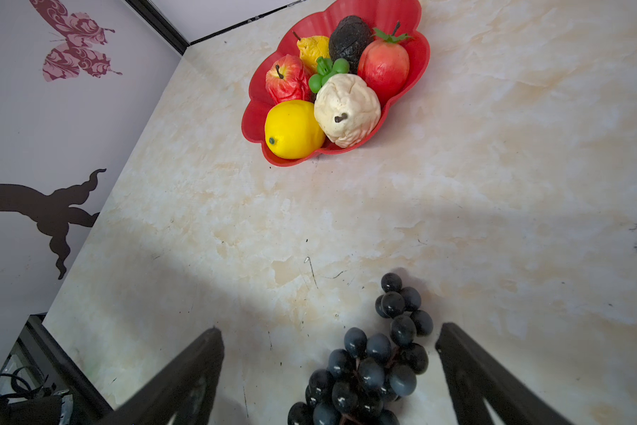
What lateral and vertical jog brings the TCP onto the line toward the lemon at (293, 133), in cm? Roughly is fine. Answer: left by 4 / up by 4
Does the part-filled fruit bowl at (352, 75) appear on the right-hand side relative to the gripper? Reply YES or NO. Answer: YES
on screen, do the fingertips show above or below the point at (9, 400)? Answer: above
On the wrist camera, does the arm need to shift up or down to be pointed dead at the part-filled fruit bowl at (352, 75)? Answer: up
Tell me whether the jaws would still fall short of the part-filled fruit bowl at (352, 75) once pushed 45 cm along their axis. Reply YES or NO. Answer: NO
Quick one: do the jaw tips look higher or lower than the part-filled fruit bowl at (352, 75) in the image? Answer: lower
